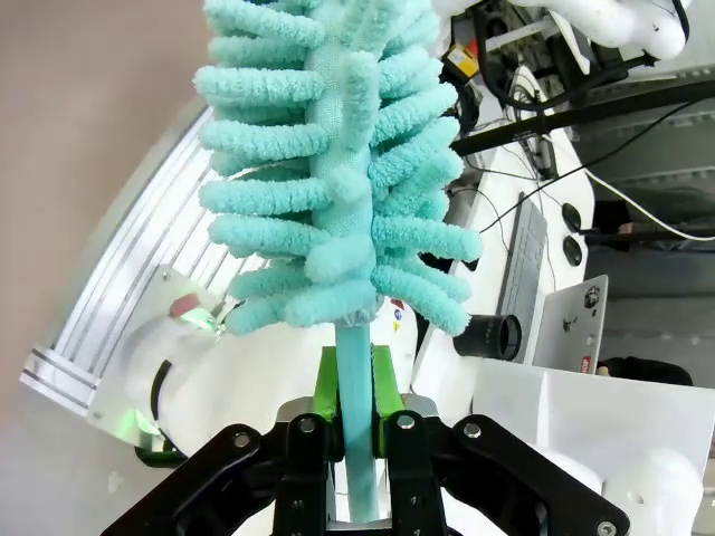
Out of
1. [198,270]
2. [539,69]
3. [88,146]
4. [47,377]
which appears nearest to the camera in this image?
[88,146]

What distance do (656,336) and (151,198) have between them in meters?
2.522

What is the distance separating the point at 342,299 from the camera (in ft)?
0.314

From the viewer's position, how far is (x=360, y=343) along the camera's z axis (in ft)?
0.370

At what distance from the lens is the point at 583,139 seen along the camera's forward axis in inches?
120.38

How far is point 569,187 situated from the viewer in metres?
1.122

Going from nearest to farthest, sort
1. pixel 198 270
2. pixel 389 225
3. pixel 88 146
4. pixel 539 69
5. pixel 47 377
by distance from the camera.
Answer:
1. pixel 389 225
2. pixel 88 146
3. pixel 47 377
4. pixel 198 270
5. pixel 539 69

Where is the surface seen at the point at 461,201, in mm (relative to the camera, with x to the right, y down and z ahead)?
(213, -150, 814)

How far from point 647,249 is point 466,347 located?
90.72 inches

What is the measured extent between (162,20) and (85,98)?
133 mm

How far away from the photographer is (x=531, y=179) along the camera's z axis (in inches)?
37.13

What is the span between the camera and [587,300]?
83.2 centimetres

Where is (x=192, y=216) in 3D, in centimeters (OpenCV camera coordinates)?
(-23.3, -8.1, 53.3)

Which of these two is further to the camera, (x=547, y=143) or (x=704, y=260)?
(x=704, y=260)

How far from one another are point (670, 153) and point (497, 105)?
8.242 feet

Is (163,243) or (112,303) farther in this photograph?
(163,243)

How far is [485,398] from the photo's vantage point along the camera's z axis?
0.713 meters

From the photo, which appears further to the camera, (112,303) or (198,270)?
(198,270)

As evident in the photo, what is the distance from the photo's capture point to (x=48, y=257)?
0.301 meters

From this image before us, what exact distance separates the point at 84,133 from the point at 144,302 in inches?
9.46

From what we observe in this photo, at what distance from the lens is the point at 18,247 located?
280 millimetres

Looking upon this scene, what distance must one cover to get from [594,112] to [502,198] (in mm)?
474

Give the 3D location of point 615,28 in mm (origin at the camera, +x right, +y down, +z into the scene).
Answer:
(510, -489, 585)
